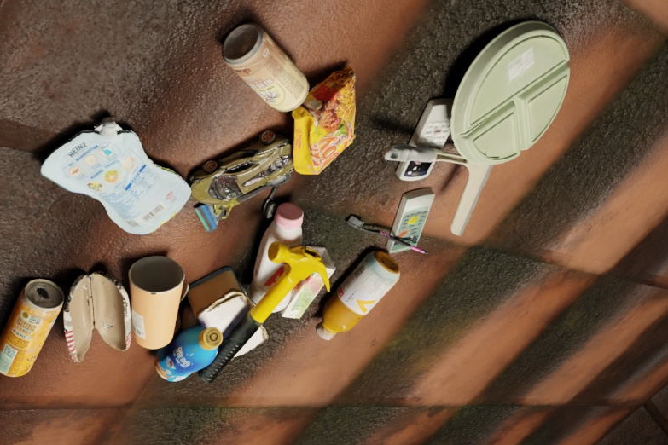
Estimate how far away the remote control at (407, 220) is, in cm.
132.0
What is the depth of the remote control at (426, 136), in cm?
119.2
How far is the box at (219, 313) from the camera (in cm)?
125.0
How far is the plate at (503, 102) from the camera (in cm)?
115.5
